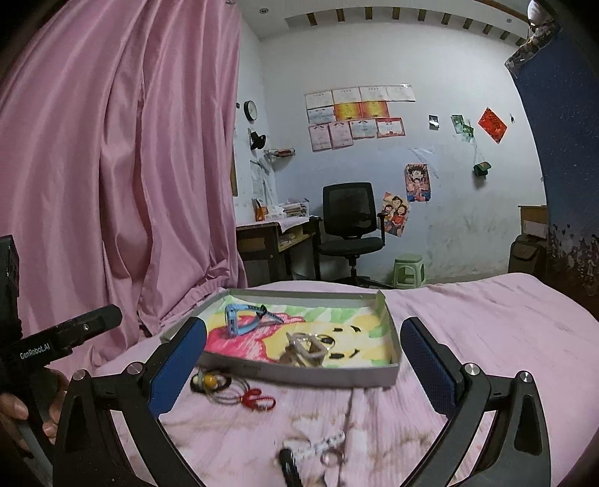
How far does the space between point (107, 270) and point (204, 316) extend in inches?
11.81

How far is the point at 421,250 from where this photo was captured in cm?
199.9

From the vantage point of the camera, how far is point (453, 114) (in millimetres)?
1704

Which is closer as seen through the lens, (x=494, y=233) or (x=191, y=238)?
(x=191, y=238)

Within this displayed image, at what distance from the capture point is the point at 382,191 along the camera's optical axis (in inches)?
79.96

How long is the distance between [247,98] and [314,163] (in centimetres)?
90.3

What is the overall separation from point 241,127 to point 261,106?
603 millimetres

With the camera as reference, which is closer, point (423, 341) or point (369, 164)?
point (423, 341)

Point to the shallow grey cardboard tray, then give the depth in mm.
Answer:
(314, 375), 236 mm

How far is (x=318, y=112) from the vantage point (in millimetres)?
2072

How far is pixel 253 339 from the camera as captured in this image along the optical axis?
0.35 m

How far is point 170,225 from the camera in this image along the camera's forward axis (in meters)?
0.83

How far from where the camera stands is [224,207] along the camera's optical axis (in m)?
1.06

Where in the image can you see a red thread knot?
(256, 399)

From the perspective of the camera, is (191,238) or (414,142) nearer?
(191,238)

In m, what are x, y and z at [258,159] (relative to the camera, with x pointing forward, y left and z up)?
(1.897, 0.354, 0.730)

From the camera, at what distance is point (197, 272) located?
2.972 ft

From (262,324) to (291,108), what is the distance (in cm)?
233.3

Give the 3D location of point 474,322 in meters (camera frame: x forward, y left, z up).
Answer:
(0.314, -0.322, -0.142)
